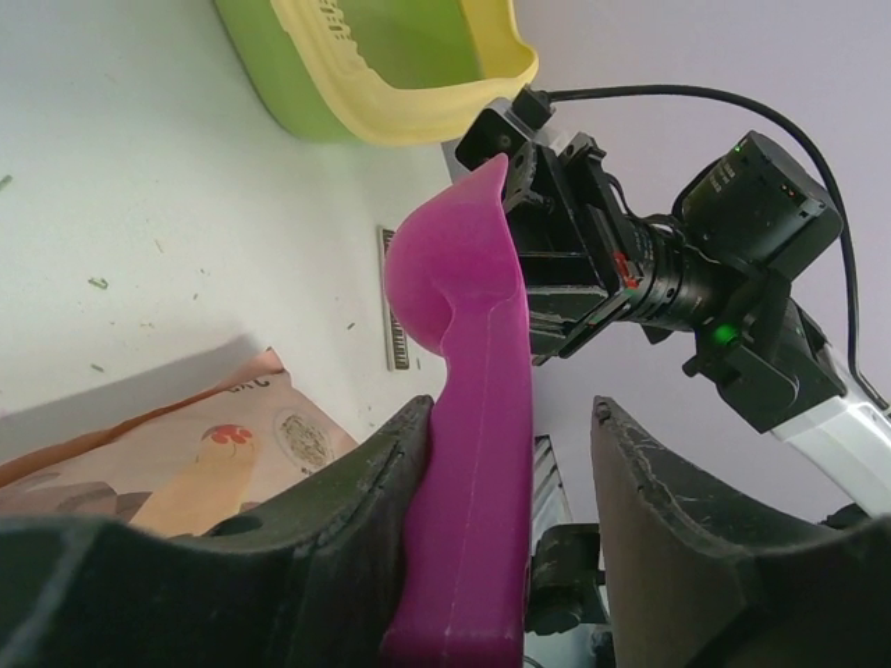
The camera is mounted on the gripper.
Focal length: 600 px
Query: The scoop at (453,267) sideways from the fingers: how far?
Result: 1.8 centimeters to the left
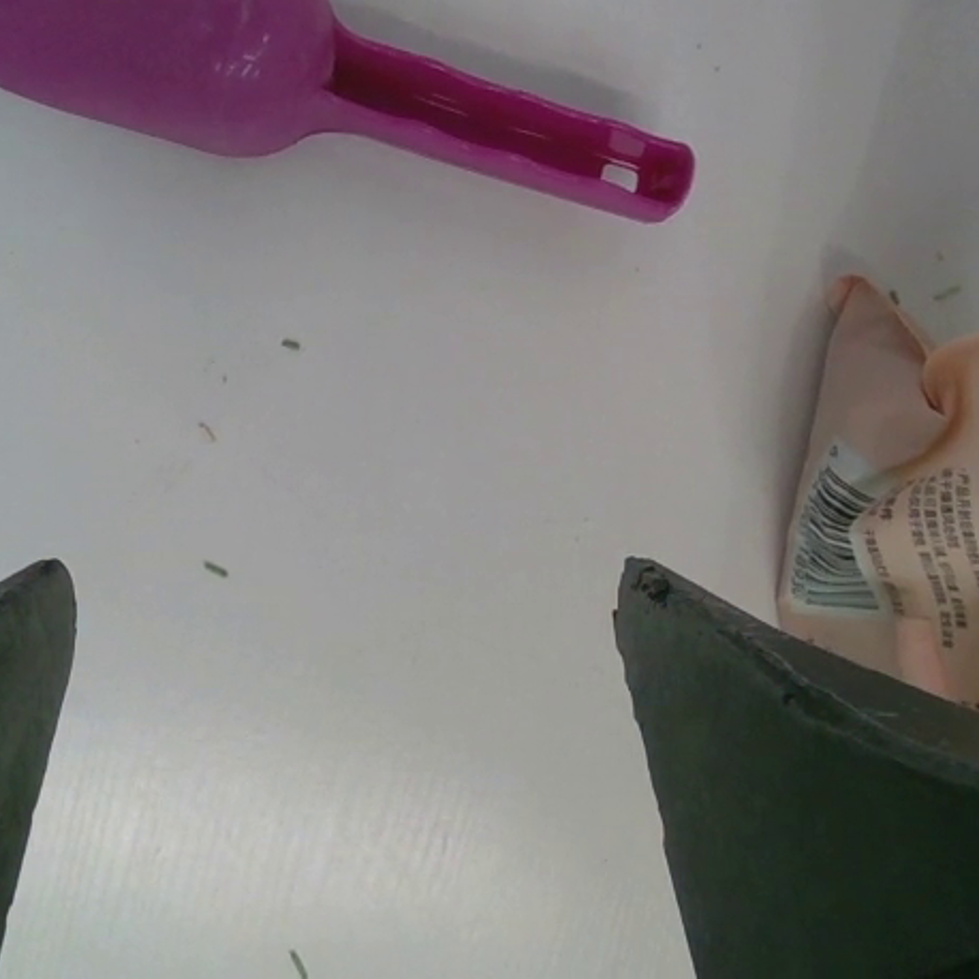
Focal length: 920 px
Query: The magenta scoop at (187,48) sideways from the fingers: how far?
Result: 3.9 centimeters to the left
